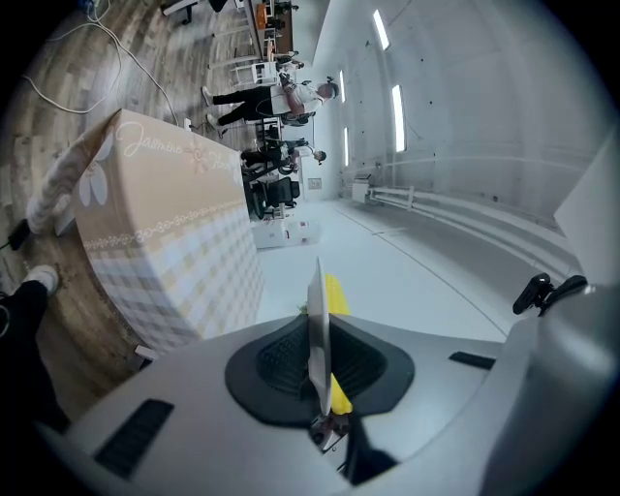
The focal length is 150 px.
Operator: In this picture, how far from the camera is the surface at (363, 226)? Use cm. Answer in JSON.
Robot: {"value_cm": 182.6}
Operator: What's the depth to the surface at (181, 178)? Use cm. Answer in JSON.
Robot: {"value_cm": 25.8}
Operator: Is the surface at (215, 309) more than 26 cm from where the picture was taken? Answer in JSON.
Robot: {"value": true}
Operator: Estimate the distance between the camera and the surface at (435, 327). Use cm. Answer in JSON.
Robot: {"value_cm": 54.0}
